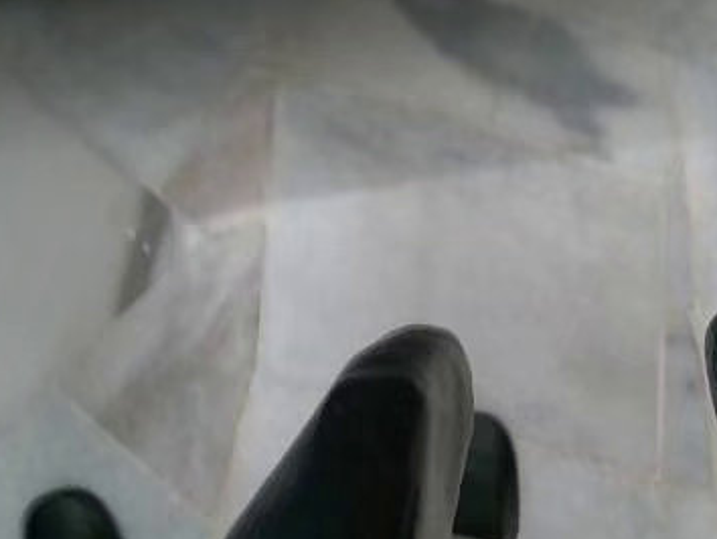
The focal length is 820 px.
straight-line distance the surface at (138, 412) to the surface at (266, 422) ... 10 centimetres
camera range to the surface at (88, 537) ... 64 centimetres
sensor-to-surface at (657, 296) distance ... 63 centimetres
